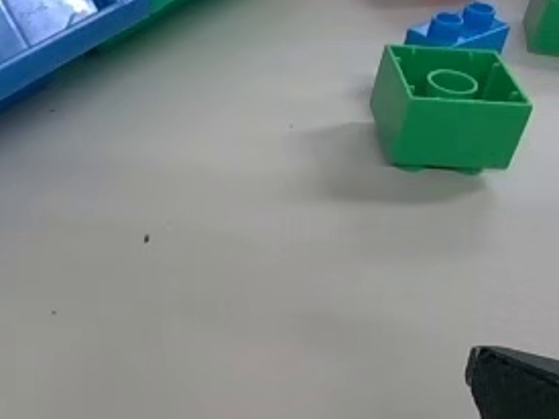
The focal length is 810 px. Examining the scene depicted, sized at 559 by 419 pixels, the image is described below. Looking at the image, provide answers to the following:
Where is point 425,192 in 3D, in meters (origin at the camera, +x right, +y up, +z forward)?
(0.038, 0.004, 0.228)

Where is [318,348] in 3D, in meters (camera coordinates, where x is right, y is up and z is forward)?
(0.008, -0.029, 0.170)

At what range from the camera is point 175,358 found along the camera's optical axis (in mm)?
161

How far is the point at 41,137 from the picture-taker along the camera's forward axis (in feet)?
0.736

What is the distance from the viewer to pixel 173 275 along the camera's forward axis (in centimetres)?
18.3

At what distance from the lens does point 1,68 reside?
18.9 centimetres

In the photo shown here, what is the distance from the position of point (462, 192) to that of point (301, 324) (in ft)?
0.247

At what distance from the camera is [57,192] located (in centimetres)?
20.5

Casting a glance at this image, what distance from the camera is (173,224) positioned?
20.0 centimetres

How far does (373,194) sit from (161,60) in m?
0.092

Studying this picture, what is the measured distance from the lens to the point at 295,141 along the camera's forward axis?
9.47 inches

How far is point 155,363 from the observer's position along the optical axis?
159 mm

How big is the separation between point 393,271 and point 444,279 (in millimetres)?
12

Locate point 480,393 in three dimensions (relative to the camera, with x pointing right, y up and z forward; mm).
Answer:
(25, -24, 105)

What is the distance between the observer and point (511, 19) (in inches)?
13.21

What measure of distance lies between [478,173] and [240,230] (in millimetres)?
76

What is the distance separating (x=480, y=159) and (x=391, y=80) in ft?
0.107
